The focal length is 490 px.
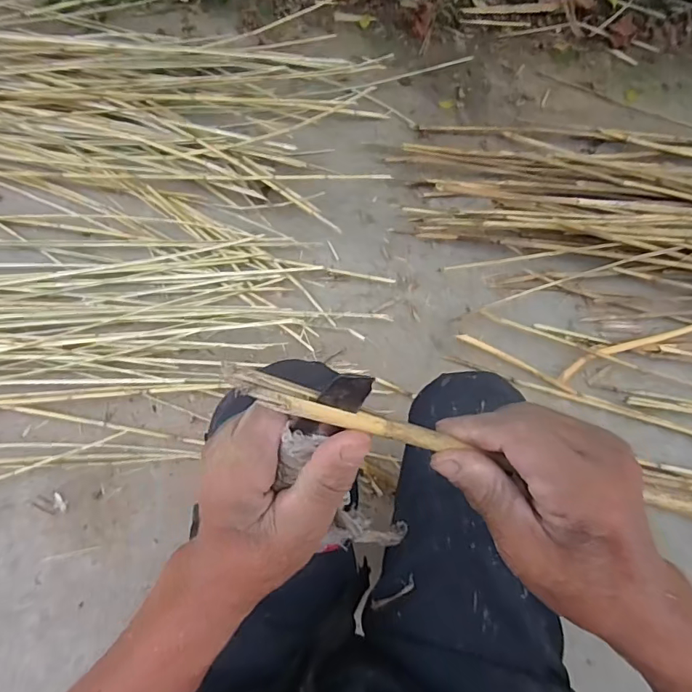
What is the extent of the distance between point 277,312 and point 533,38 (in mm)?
997

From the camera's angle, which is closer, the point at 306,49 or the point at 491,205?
the point at 491,205

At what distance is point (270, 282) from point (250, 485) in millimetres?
759

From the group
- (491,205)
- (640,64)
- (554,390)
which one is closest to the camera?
(554,390)

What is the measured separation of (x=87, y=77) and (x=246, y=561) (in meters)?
1.254

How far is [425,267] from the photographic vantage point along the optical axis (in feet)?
3.221

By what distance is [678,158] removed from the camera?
1.044 m

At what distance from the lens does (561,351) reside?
91.1 centimetres

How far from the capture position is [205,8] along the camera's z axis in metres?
1.230

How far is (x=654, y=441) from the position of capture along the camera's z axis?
0.887 metres

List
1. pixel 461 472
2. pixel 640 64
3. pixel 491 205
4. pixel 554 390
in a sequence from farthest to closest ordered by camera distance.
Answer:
pixel 640 64
pixel 491 205
pixel 554 390
pixel 461 472

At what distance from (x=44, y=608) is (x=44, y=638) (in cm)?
4.1

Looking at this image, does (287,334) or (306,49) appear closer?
(287,334)

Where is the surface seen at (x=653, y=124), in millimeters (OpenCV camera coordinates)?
(739, -536, 1129)

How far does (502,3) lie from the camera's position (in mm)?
1240

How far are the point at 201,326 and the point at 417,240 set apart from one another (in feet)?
1.522

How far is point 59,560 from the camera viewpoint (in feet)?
2.767

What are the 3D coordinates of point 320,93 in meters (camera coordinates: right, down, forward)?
(-0.061, -0.604, 1.121)

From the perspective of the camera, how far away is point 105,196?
104.2cm

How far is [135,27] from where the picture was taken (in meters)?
1.233

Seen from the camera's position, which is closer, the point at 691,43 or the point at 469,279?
the point at 469,279

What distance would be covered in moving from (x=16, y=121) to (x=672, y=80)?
1565 millimetres

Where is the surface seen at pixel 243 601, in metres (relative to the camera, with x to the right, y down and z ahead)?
(-0.050, 0.125, 0.254)
